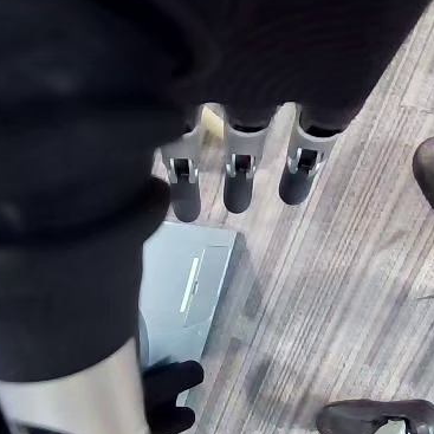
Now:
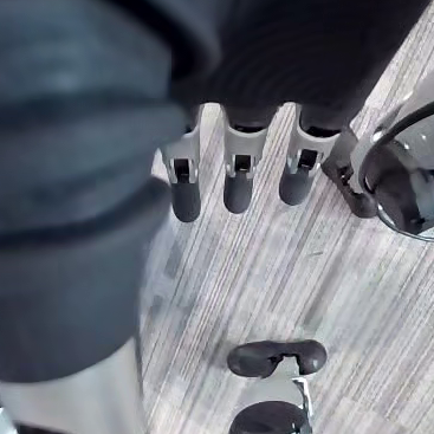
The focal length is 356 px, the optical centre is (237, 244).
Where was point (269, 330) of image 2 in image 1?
[367, 386]
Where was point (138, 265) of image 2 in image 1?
on the gripper
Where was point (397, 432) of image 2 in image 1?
out of view
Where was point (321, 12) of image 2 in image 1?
on the gripper
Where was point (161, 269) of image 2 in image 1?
[239, 308]
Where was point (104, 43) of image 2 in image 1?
on the gripper
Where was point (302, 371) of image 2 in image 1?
out of view
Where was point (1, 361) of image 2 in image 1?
on the gripper
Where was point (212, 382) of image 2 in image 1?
out of view
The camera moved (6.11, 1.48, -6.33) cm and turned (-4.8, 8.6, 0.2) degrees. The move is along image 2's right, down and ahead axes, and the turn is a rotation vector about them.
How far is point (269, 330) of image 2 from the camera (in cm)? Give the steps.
Same point in image 1: (367, 386)
Lens distortion: small
Without the rotation = (367, 386) rotated by (4.8, -8.6, -0.2) degrees = (307, 347)
Shift in x = 307 - 269 = 38 px
Pixels from centre = 307 - 237 = 70 px
Depth = (focal length * move right - pixels from centre * move ahead) / shift = (356 * 6.11 - 70 * (-6.33)) / 38 = (2175.16 - (-443.1)) / 38 = 2618.26 / 38 = 68.9 cm
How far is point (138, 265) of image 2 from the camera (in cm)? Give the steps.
Same point in image 1: it moves with the camera, so can't triangulate
Depth by eye: about 5.8 cm
